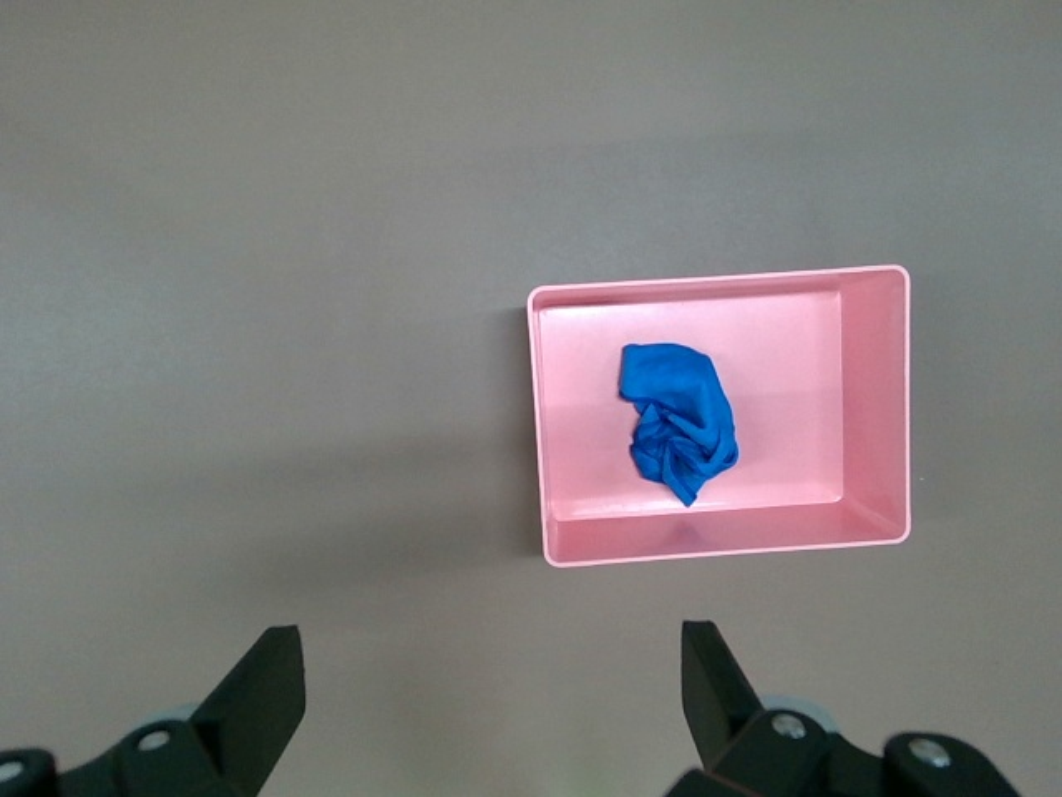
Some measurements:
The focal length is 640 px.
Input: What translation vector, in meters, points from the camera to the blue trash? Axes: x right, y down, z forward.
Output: (0.129, 0.016, 0.581)
